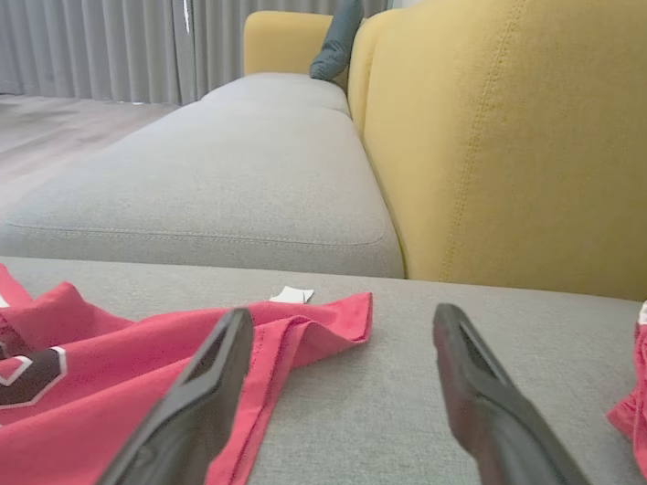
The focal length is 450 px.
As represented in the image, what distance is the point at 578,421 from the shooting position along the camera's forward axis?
24.9 centimetres

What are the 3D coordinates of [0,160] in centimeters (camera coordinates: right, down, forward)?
(-141.3, -35.8, 202.3)

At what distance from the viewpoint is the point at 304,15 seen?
105.07 inches

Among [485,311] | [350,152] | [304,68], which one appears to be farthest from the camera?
[304,68]

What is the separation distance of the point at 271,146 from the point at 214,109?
0.462m

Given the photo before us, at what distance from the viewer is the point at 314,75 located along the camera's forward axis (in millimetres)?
2303

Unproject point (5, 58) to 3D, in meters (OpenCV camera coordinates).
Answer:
(-2.427, -1.397, 3.573)

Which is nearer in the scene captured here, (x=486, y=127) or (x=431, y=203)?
(x=486, y=127)

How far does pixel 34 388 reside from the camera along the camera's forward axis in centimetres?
22.4

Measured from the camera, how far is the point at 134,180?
2.195ft

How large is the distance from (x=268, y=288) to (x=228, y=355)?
0.963 feet

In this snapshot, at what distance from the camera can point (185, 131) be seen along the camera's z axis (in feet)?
3.204

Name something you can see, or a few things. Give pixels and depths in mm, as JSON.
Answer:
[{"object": "hem", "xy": [264, 395], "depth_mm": 233}]

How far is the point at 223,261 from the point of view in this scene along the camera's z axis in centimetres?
57.9

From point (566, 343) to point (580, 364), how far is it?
1.06 inches

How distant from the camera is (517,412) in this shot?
0.240ft

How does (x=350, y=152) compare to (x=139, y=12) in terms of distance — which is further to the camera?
(x=139, y=12)

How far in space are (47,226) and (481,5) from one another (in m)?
0.577
